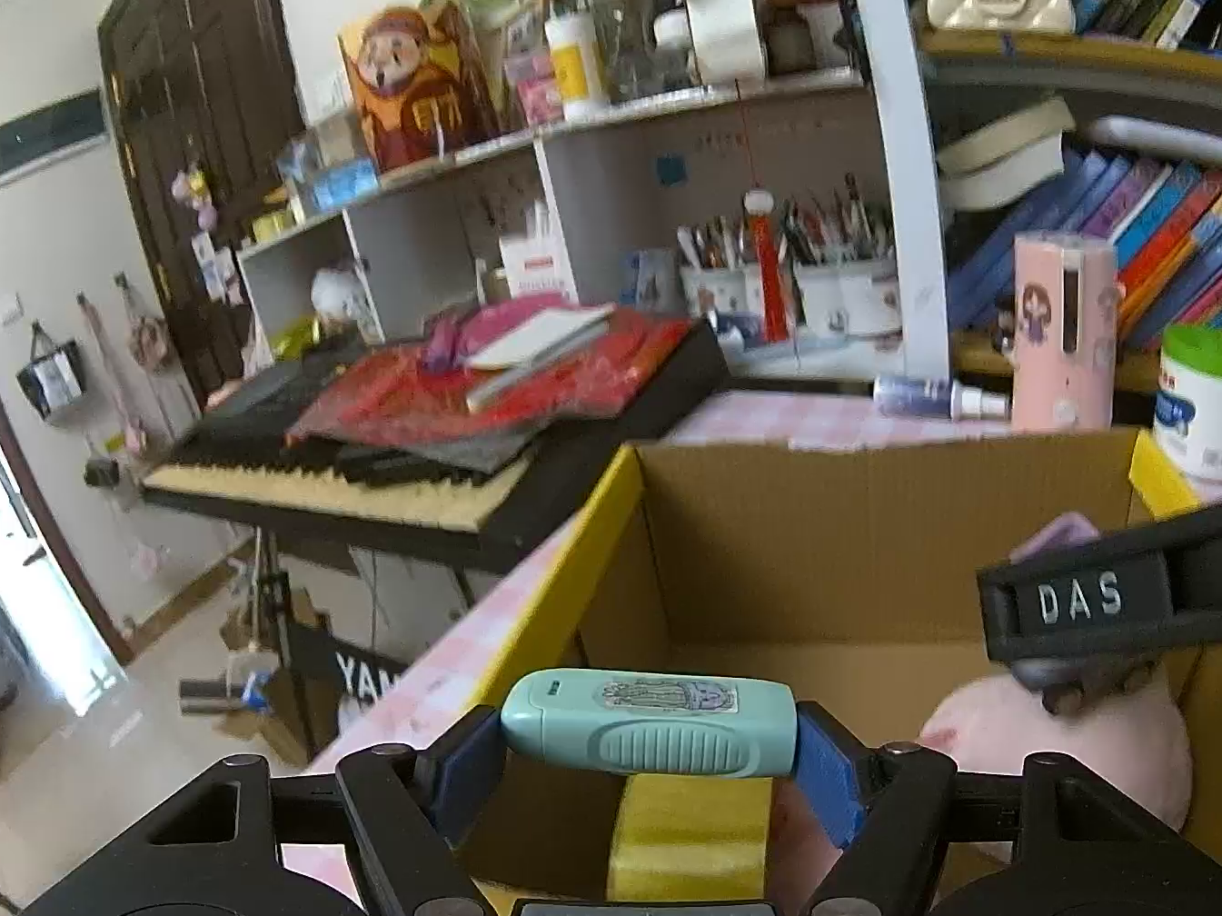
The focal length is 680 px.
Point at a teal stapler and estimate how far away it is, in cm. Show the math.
Location: (649, 726)
Endpoints: (499, 715), (797, 733)
Size in pixels = sqrt((797 - 499)^2 + (733 - 715)^2) = 299 px
Physical size: about 6.3 cm
Depth = focal length * physical size / size in pixels = 680 * 6.3 / 299 = 14.3 cm
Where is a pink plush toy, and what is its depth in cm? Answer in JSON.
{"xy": [1094, 744], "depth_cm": 17.2}
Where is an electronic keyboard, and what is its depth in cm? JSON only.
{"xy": [394, 481], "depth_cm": 59.1}
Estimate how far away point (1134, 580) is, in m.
0.083
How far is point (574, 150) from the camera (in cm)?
71.5
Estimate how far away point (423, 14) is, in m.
0.617
